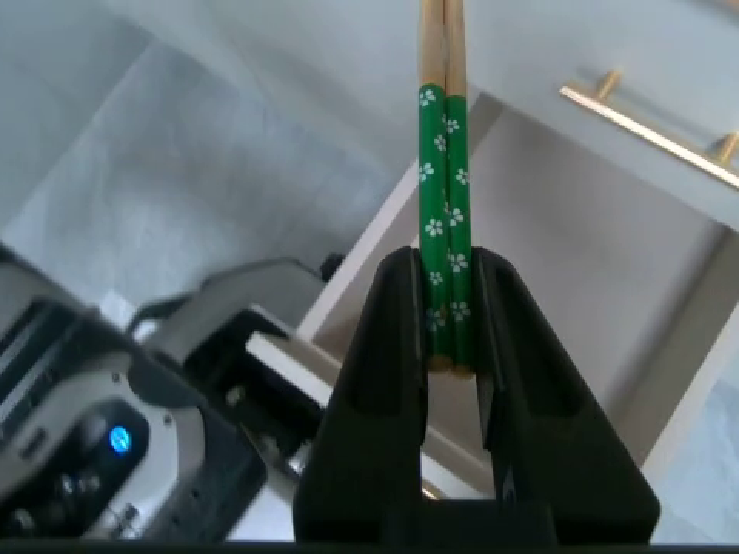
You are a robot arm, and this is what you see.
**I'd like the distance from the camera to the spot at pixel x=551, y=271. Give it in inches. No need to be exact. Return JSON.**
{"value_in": 25}

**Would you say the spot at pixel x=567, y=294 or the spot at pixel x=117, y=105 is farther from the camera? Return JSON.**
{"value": "spot at pixel x=117, y=105"}

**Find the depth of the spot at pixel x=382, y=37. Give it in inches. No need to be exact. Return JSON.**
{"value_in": 20}

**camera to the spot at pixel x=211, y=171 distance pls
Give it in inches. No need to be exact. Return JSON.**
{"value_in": 46}

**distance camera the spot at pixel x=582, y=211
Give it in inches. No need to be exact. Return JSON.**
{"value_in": 25}

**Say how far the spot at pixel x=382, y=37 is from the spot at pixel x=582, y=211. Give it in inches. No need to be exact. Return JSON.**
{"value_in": 13}

